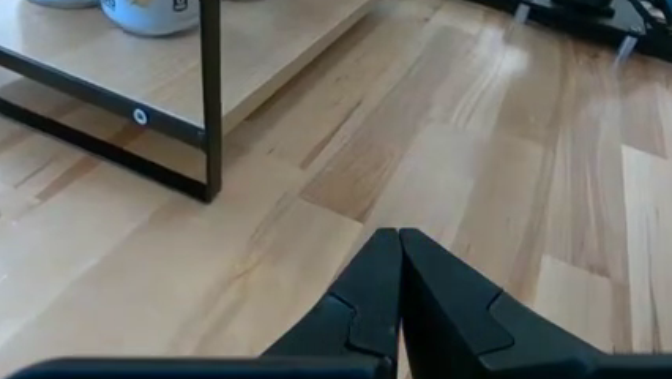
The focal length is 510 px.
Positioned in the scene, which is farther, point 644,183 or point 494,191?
point 644,183

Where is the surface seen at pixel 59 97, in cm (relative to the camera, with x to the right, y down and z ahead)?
(-15.9, -5.4, 29.7)

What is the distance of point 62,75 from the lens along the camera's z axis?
9.44 inches

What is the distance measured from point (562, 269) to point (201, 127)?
0.186 metres

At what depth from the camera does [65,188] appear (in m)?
0.245

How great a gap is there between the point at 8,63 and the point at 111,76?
2.14 inches

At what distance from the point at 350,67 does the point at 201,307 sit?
23.1 centimetres

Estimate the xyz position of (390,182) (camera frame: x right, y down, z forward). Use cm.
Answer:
(3.0, -0.4, 28.4)

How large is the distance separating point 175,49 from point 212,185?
0.268ft

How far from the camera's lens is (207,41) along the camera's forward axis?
19.1 cm

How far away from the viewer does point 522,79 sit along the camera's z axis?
1.344 ft

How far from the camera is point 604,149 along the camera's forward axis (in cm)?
34.6

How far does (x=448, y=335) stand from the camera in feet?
0.229

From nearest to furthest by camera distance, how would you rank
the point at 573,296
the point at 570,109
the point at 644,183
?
the point at 573,296, the point at 644,183, the point at 570,109

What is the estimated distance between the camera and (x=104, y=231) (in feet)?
0.753

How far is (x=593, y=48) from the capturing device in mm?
485

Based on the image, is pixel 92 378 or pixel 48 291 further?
pixel 48 291

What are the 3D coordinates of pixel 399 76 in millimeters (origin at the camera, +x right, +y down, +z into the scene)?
(48, -85, 381)

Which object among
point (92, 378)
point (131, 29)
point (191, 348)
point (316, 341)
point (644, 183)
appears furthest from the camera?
point (644, 183)

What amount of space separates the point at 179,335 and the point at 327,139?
148 mm

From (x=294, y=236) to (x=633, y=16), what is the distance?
44.8cm

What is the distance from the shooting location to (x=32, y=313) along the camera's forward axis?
19.5 centimetres

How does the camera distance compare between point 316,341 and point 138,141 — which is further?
point 138,141
